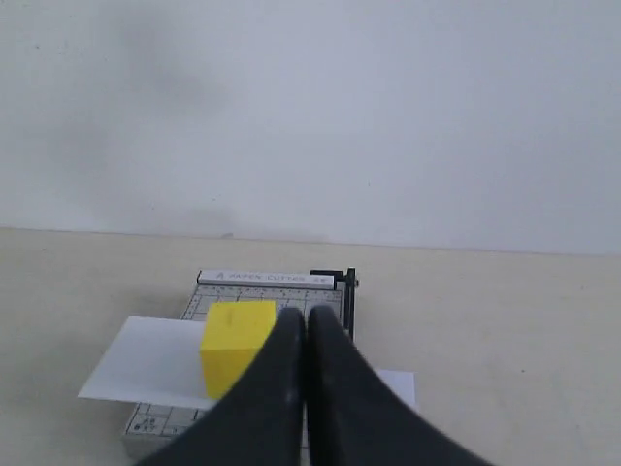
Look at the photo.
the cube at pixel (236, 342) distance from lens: 0.40 m.
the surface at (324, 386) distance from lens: 0.08 m.
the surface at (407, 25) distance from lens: 0.53 m.
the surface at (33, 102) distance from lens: 0.65 m.
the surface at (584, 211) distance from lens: 0.62 m.
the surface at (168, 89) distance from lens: 0.61 m.
